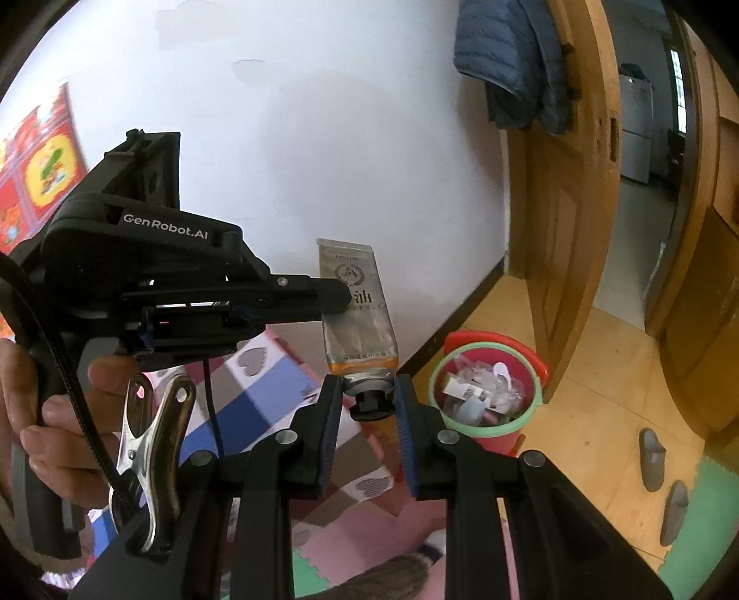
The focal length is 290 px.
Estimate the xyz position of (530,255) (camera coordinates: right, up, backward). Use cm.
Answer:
(82.5, 28.1, -125.3)

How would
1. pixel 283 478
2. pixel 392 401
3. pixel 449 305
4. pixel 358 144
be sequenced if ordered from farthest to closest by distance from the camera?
1. pixel 449 305
2. pixel 358 144
3. pixel 392 401
4. pixel 283 478

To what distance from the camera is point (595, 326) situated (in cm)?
107.7

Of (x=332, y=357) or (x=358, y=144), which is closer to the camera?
(x=332, y=357)

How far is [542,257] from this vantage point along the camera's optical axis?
1019 millimetres

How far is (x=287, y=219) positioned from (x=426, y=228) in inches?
19.76

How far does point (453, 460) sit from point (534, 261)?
4.504 ft

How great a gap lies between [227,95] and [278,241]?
342 millimetres

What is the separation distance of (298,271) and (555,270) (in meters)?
0.838

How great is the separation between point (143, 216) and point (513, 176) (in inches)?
56.64

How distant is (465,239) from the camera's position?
1.112 m

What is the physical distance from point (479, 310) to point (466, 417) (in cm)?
89.9

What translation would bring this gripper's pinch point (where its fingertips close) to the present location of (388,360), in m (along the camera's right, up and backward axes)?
(0.009, 0.012, -0.010)

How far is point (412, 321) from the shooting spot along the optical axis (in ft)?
3.449

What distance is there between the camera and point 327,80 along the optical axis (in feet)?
1.605

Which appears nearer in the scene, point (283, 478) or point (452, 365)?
point (283, 478)

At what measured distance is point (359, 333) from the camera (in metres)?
0.148

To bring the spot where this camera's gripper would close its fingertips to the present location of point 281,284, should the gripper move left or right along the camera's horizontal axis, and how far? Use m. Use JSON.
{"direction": "left", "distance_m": 0.046}

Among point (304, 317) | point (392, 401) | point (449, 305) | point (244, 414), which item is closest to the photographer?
point (392, 401)

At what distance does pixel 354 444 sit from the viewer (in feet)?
0.944

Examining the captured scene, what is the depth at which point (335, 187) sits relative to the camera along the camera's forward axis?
0.630 metres

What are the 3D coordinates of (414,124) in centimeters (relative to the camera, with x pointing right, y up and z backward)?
(13.9, 55.1, -70.6)

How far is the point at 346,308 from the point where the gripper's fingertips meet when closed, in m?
0.049

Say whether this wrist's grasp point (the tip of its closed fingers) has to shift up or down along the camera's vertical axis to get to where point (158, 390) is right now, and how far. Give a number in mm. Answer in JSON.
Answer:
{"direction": "down", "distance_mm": 99}

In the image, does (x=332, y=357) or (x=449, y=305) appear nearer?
(x=332, y=357)

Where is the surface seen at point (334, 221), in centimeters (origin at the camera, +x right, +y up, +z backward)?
(-8.1, 21.7, -66.7)

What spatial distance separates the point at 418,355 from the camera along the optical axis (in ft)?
3.820
